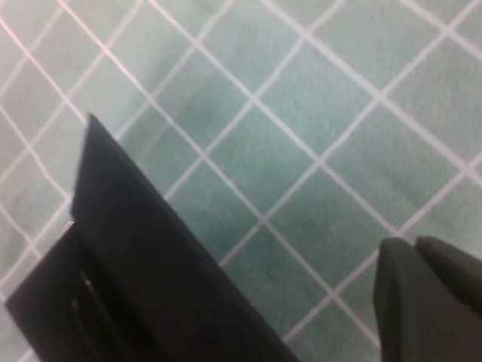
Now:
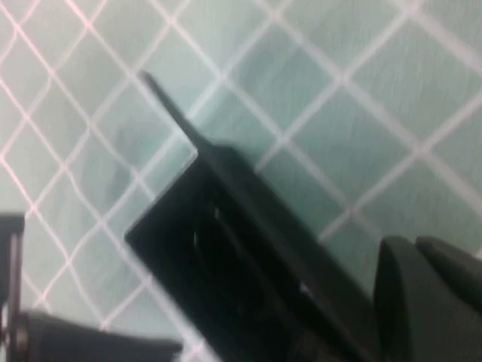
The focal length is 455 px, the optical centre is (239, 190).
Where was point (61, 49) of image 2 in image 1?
out of view
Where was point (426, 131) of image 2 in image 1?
[268, 200]
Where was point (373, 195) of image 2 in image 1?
[230, 255]
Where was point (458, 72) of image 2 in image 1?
[290, 151]
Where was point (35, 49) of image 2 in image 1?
out of view
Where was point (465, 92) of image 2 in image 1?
[296, 168]
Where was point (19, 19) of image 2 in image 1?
out of view
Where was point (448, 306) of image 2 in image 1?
on the gripper
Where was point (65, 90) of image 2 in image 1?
out of view
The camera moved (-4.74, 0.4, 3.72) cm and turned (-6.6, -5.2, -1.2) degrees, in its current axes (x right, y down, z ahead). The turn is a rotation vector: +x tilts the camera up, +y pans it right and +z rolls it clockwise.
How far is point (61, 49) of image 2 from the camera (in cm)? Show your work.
In image 1: out of view, so can't triangulate
Estimated depth ≈ 30.4 cm
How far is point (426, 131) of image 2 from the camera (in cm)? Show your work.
In image 1: (268, 200)
Lens distortion: small
Corrected for the turn = (268, 200) rotated by (6.6, 5.2, 1.2) degrees = (310, 148)
Parallax in x = 310 - 426 = -116 px
Pixels from centre = 310 - 239 = 71 px
Depth = (focal length · move right - pixels from centre · move ahead) / parallax = (455 · (-4.74) - 71 · 3.72) / (-116) = (-2156.7 - 264.12) / (-116) = -2420.82 / (-116) = 20.9 cm
